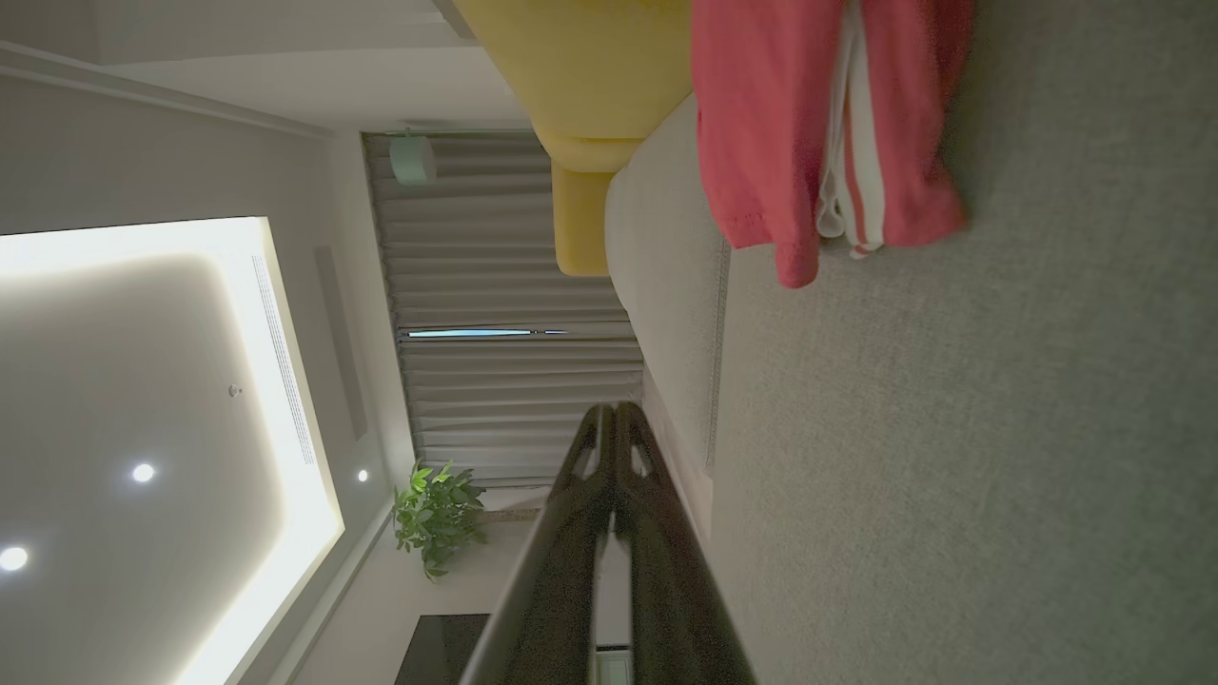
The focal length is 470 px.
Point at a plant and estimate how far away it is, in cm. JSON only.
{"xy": [438, 507], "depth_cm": 333.5}
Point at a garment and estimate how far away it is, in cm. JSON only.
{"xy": [826, 74], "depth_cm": 14.6}
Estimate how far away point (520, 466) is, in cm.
425.2
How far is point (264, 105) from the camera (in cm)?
224.4
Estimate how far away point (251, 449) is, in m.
2.791
